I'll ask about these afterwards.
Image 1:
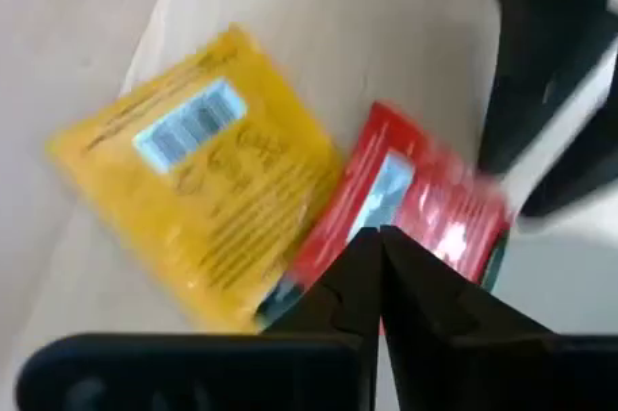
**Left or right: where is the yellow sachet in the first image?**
left

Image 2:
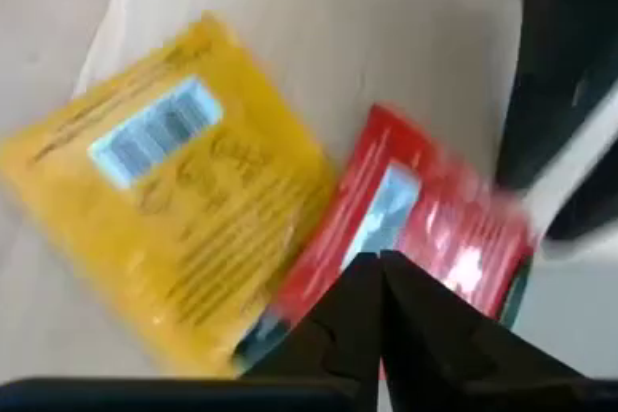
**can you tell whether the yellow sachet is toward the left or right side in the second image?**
left

